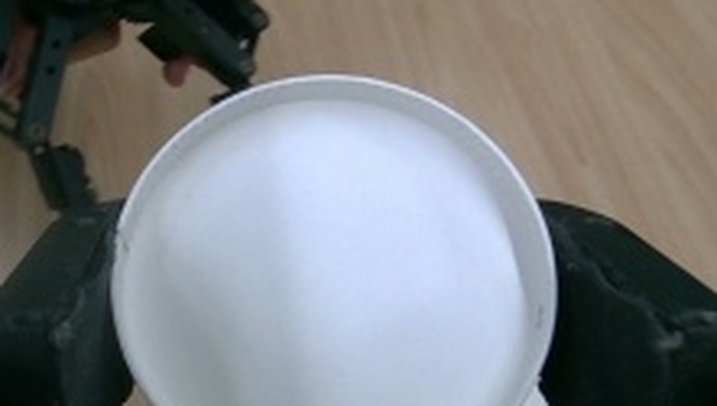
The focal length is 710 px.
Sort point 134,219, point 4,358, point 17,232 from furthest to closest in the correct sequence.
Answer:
point 17,232
point 134,219
point 4,358

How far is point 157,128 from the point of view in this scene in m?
0.42

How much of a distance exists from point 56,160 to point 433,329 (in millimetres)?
208

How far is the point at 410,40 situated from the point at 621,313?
40.7 cm

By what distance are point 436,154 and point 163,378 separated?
43mm

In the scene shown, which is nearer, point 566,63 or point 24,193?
point 24,193

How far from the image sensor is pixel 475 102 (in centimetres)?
44.6

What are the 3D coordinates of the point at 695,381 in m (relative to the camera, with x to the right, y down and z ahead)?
(0.032, 0.017, 0.073)

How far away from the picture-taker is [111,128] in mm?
422

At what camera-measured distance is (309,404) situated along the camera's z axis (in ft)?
0.26

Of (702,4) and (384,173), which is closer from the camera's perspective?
(384,173)

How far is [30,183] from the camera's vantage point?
0.40m

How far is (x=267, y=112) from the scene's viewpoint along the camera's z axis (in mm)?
92

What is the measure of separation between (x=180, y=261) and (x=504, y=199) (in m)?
0.04

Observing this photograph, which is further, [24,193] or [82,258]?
[24,193]

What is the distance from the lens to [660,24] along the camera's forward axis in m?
0.48

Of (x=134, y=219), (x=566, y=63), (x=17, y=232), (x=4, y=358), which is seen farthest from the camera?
(x=566, y=63)

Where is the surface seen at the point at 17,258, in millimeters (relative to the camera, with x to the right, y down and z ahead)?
(-192, 31, 377)

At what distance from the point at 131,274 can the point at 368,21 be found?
41.5 centimetres

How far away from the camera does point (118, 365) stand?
3.29 inches

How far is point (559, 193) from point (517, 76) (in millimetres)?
85

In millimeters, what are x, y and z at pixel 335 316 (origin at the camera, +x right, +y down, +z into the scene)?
(-3, 13, 82)

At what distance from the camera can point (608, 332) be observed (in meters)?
0.08
